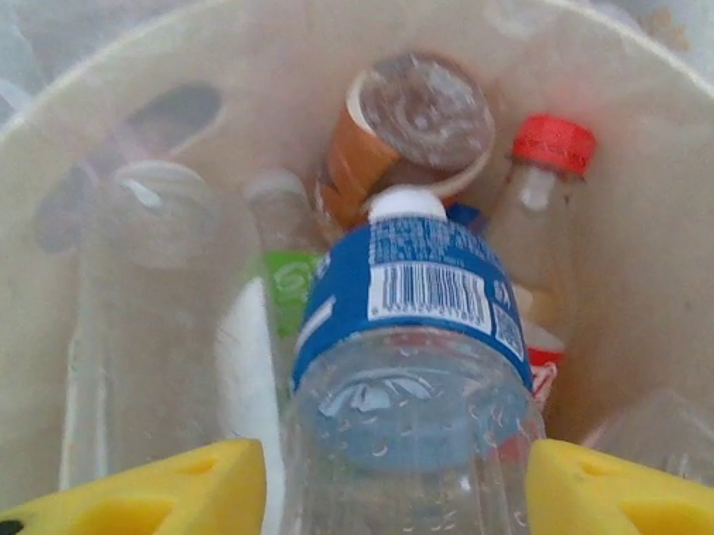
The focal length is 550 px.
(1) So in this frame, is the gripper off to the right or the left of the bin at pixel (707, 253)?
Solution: Left.
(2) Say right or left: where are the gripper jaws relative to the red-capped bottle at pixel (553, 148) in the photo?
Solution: Left.
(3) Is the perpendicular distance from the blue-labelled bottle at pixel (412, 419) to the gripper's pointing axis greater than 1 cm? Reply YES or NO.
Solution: YES.
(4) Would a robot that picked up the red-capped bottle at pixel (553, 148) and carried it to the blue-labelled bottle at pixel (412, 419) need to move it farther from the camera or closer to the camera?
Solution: Closer.
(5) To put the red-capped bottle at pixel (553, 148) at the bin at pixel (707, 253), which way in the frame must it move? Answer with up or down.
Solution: Down.
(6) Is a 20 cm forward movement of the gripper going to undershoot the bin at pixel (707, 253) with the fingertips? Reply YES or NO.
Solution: NO.
